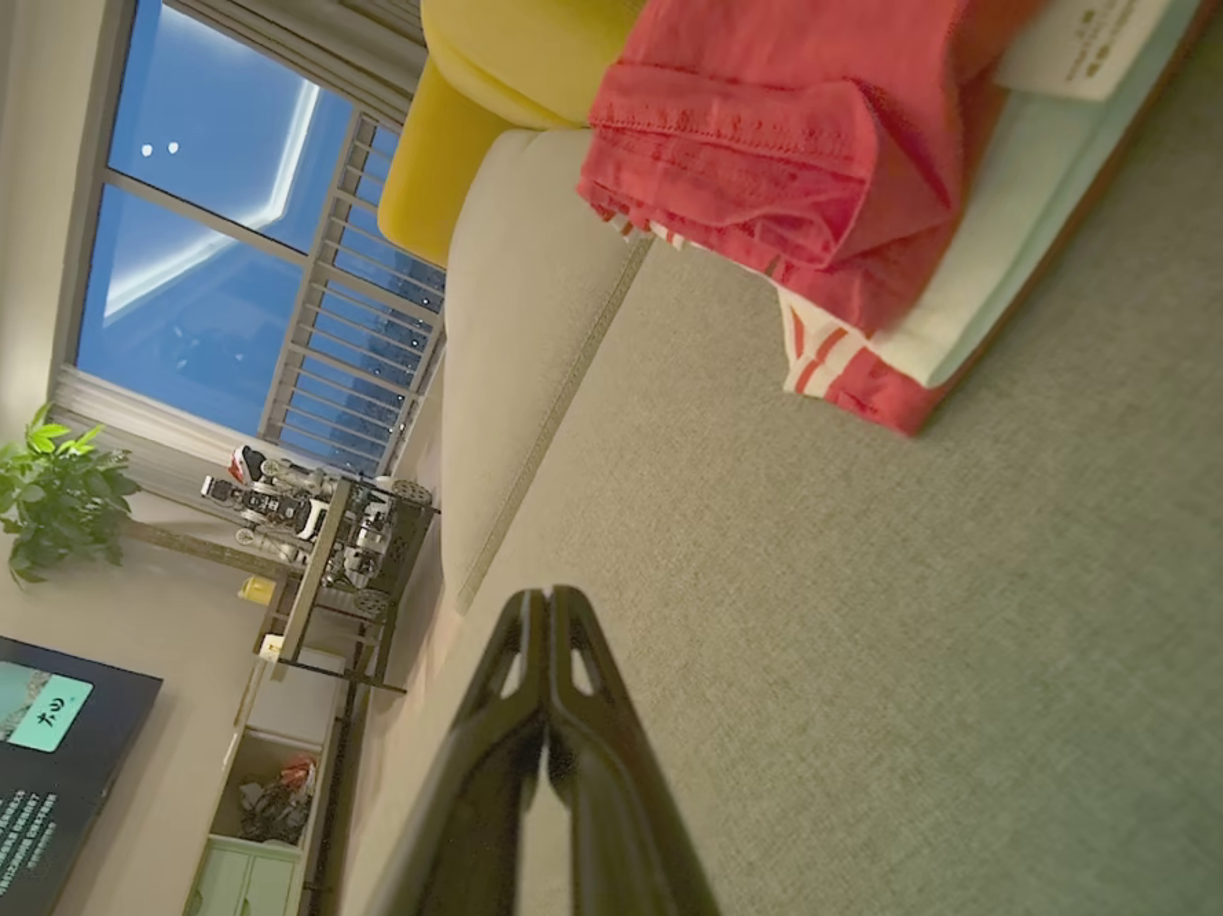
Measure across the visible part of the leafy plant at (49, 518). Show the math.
True size ≈ 76.1 cm
Opposite edges: (34, 581), (71, 437)
Apparent size = √((71 − 34)² + (581 − 437)²) = 149 px
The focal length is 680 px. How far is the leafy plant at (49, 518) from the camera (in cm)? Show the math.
Distance from the camera = focal length × true size ÷ apparent size = 680 × 76.1 ÷ 149 = 347.3 cm
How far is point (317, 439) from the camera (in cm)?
414.2
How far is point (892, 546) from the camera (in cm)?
17.1
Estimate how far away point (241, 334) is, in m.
3.798
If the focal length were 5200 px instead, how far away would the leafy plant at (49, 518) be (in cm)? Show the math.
Distance from the camera = focal length × true size ÷ apparent size = 5200 × 76.1 ÷ 149 = 2655.8 cm
